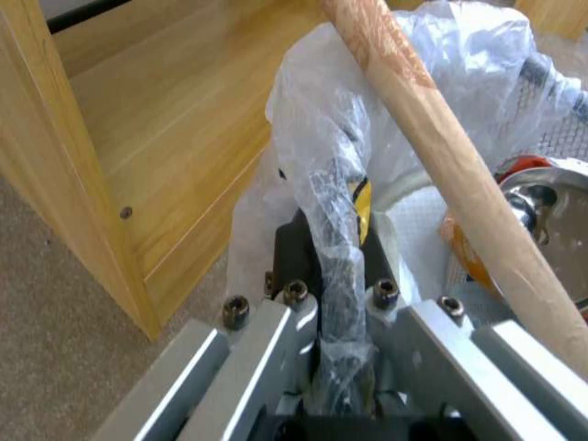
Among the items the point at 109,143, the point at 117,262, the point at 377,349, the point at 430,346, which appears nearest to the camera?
the point at 430,346

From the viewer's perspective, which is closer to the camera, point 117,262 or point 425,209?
point 425,209

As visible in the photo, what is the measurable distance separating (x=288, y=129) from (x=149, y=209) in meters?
0.28

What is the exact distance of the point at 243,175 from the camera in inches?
16.15

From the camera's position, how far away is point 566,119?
0.18 m

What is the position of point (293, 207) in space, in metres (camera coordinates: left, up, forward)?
(-0.001, 0.004, 0.142)

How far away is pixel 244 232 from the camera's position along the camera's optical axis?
17.3 cm

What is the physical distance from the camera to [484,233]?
0.12 m

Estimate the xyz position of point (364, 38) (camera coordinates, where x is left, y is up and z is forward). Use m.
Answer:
(-0.028, 0.052, 0.115)

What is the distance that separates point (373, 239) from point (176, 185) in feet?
1.04

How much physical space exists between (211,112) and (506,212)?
41.2cm

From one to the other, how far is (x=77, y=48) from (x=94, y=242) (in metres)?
0.33

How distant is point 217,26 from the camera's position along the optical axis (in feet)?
1.88

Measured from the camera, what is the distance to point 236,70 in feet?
1.69

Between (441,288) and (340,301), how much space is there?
0.12 m

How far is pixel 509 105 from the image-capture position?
17.8cm

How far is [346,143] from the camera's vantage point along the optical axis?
11.9cm

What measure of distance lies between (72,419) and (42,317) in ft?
0.36

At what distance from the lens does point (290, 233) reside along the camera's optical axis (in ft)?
0.41

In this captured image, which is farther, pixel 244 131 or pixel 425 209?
pixel 244 131

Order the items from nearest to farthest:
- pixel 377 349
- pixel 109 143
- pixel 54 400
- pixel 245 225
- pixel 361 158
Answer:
pixel 377 349 < pixel 361 158 < pixel 245 225 < pixel 54 400 < pixel 109 143

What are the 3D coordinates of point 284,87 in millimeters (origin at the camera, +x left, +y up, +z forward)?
(3, 45, 139)

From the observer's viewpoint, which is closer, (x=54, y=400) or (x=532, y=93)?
(x=532, y=93)
